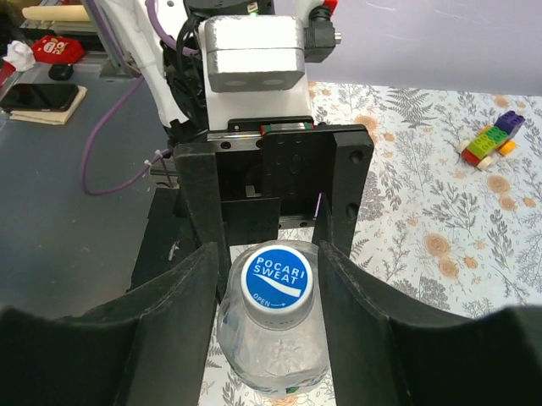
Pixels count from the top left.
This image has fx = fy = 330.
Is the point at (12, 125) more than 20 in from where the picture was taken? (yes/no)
Yes
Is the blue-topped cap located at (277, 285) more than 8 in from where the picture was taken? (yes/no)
No
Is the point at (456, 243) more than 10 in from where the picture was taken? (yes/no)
Yes
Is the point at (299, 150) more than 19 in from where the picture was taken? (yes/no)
No
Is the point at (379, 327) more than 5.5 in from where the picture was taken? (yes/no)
No
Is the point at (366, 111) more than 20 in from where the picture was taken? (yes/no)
Yes
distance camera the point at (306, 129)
7.3 in
